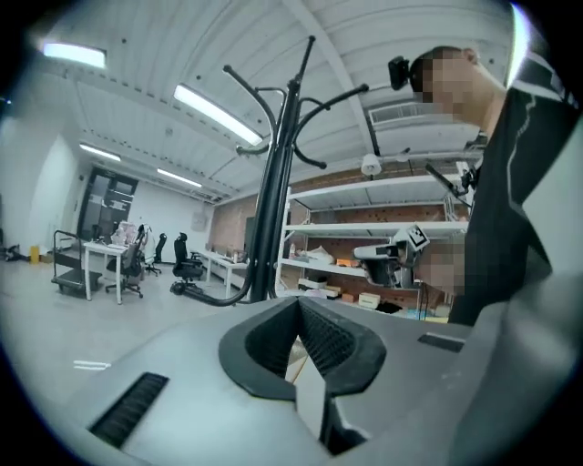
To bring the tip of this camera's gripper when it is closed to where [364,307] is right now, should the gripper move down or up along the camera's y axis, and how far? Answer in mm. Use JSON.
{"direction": "down", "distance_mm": 764}

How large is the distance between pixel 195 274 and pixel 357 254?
10.201 ft

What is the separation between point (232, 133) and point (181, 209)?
3662mm

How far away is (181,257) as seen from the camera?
2322 millimetres

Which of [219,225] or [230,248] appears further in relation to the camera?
[219,225]

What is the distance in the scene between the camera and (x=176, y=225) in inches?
152.45

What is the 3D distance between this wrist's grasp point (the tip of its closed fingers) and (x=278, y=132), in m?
0.33

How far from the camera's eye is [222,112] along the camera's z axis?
1125 millimetres

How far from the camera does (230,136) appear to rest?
2006 mm

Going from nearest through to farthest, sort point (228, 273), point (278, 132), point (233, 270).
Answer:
point (278, 132), point (228, 273), point (233, 270)

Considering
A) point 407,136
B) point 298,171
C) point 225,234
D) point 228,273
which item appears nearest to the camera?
point 407,136

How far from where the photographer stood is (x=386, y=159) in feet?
5.21

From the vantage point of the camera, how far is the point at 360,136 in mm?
1693

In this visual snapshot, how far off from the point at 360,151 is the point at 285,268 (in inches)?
95.88

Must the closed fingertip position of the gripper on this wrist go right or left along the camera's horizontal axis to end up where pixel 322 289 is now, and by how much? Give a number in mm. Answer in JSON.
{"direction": "right", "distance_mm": 356}

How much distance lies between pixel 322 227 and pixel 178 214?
16.239 ft

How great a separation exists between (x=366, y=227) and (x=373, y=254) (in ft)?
3.33

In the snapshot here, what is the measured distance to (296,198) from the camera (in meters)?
1.85

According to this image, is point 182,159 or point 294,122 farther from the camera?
point 182,159

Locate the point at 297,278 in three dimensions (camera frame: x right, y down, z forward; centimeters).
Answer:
(7.6, 80.6, 223.5)

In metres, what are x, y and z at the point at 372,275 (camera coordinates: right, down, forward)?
(0.215, 0.120, 0.333)

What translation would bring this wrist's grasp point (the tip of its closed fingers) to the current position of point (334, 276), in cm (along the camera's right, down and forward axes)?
(59.3, 59.7, 176.6)

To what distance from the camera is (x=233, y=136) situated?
2.01 meters

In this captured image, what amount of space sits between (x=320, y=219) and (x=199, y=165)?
3.20 m

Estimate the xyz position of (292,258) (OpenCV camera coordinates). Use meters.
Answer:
(-0.001, 0.335, 1.682)

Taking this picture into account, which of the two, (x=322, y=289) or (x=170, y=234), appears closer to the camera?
(x=322, y=289)

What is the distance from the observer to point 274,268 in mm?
244
